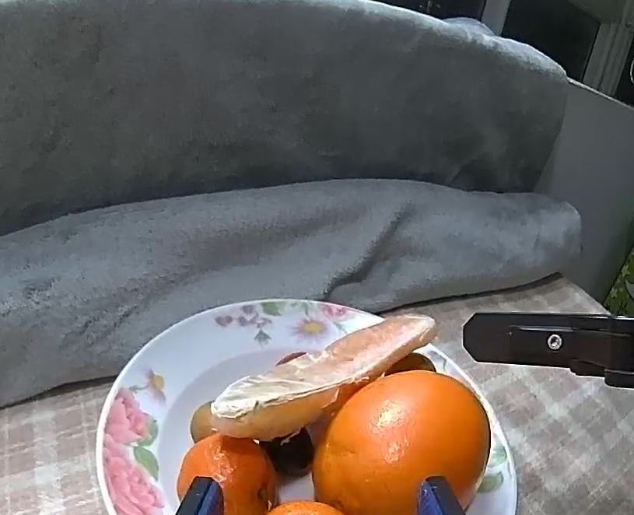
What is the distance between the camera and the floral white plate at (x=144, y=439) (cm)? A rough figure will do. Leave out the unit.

18

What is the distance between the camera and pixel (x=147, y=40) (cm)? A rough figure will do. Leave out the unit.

21

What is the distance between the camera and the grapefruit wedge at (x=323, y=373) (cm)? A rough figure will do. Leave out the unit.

18

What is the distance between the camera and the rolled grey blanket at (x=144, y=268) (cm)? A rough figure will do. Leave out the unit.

23

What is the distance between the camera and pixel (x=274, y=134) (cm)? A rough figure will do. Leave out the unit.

28

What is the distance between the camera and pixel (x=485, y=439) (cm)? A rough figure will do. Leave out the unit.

16

